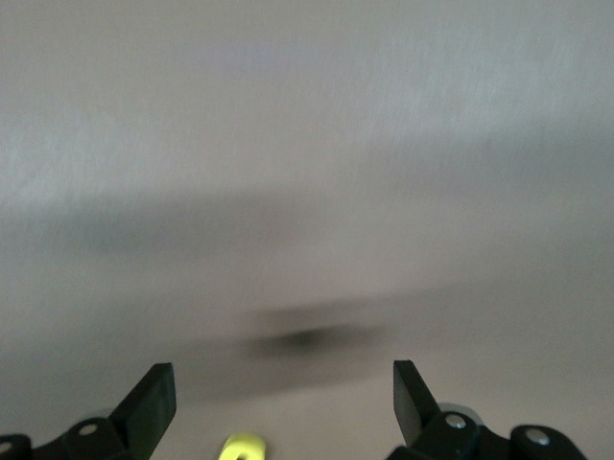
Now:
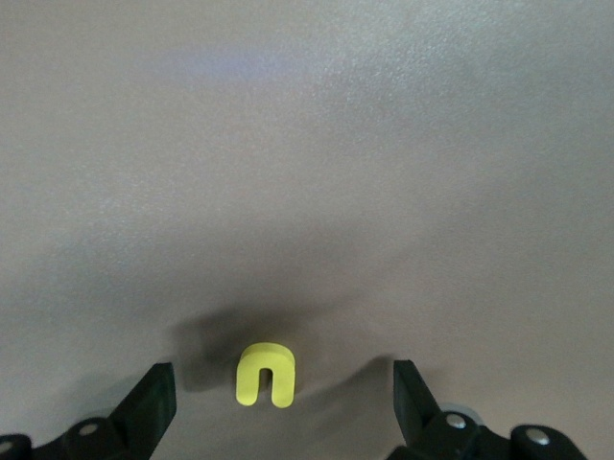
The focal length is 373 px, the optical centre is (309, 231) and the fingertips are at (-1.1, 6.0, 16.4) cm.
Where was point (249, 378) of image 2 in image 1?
[227, 457]
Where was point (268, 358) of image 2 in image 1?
[246, 447]
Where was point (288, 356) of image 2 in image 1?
[261, 447]
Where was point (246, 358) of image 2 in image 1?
[229, 446]
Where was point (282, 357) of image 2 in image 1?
[257, 447]
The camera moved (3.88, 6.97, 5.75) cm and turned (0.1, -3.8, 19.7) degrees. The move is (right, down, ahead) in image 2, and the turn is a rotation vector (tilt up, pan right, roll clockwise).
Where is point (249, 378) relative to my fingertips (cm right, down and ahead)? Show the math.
Match in image 1: (227, 457)
Lens distortion: small
Without the rotation = (227, 457) rotated by (-0.1, 3.8, -19.7) degrees = (332, 467)
Disparity in y = 467 - 378 = 89 px
Pixels from centre = 467 - 231 = 236 px
Depth = (focal length * move down - pixels from centre * move ahead) / disparity = (373 * 6.97 - 236 * 5.75) / 89 = (2599.81 - 1357) / 89 = 1242.81 / 89 = 14.0 cm
Right of the camera = (x - centre x) * depth / focal length = (249 - 309) * 14.0 / 373 = -2.3 cm
Down from the camera = (y - centre y) * depth / focal length = (378 - 231) * 14.0 / 373 = 5.5 cm
Offset = (right, down, depth) - fingertips = (-2.3, 5.5, 14.0) - (-1.1, 6.0, 16.4) = (-1.2, -0.5, -2.4) cm
Between the fingers? yes
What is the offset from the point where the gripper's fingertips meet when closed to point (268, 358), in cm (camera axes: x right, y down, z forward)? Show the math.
Match in image 1: (246, 447)
Lens distortion: small
Without the rotation = (246, 447) rotated by (-0.1, 3.8, -19.7) degrees = (347, 452)
Disparity in y = 452 - 358 = 94 px
Pixels from centre = 452 - 231 = 221 px
Depth = (focal length * move down - pixels from centre * move ahead) / disparity = (373 * 6.97 - 221 * 5.75) / 94 = (2599.81 - 1270.75) / 94 = 1329.06 / 94 = 14.1 cm
Right of the camera = (x - centre x) * depth / focal length = (268 - 309) * 14.1 / 373 = -1.5 cm
Down from the camera = (y - centre y) * depth / focal length = (358 - 231) * 14.1 / 373 = 4.8 cm
Offset = (right, down, depth) - fingertips = (-1.5, 4.8, 14.1) - (-1.1, 6.0, 16.4) = (-0.4, -1.2, -2.3) cm
Between the fingers? maybe
